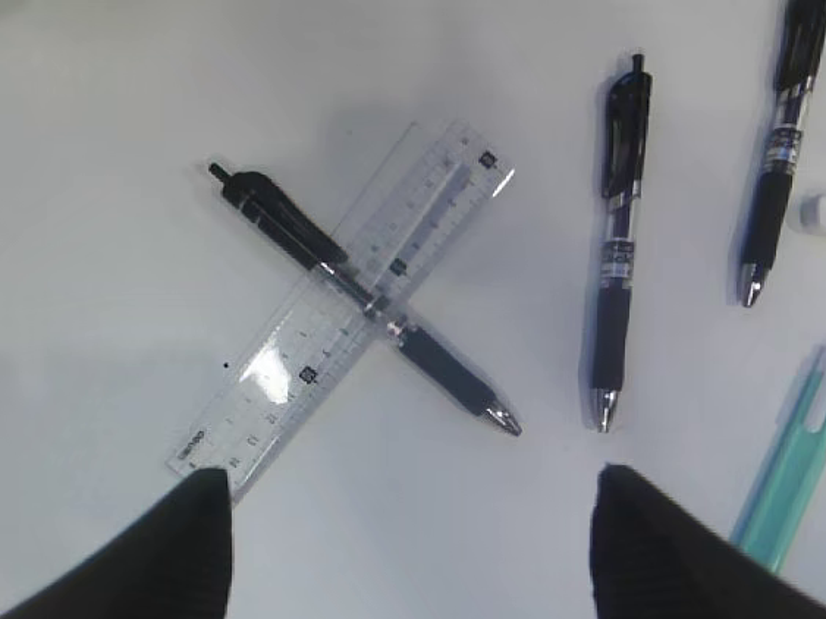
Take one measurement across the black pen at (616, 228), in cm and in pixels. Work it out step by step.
Physical size ≈ 14.8 cm
Edges: (599, 430), (632, 57)
Size in the image = √((632 - 599)² + (430 - 57)²) = 374 px
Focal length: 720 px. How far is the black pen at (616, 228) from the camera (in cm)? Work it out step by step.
Distance = focal length · physical size / size in the image = 720 · 14.8 / 374 = 28.5 cm
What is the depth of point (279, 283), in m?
0.264
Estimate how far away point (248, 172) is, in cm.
26.1
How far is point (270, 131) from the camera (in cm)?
26.9
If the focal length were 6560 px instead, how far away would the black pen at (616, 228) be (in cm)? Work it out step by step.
Distance = focal length · physical size / size in the image = 6560 · 14.8 / 374 = 259.6 cm
